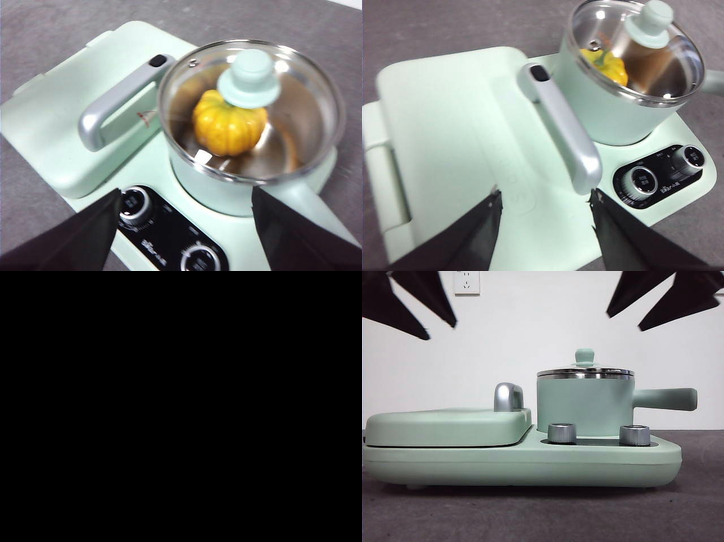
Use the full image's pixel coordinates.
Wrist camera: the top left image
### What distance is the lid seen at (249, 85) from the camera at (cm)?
19.3

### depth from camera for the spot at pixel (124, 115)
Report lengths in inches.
11.3

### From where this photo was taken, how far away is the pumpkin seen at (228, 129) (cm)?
25.9

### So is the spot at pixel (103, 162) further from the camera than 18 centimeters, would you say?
yes

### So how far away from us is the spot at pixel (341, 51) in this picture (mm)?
464

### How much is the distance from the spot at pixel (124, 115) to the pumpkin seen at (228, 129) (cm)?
11.8

